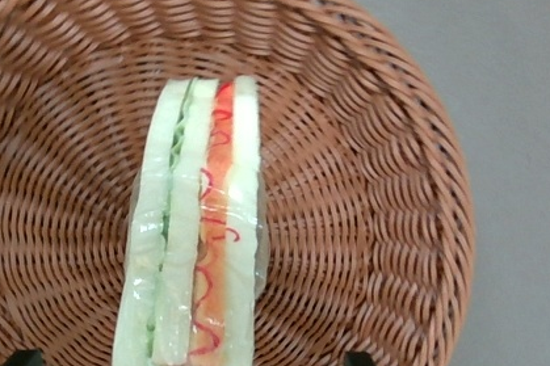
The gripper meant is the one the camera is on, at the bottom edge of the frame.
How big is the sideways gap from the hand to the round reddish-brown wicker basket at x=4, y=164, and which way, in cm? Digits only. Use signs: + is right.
-11.4
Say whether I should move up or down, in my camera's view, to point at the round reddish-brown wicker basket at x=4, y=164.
up
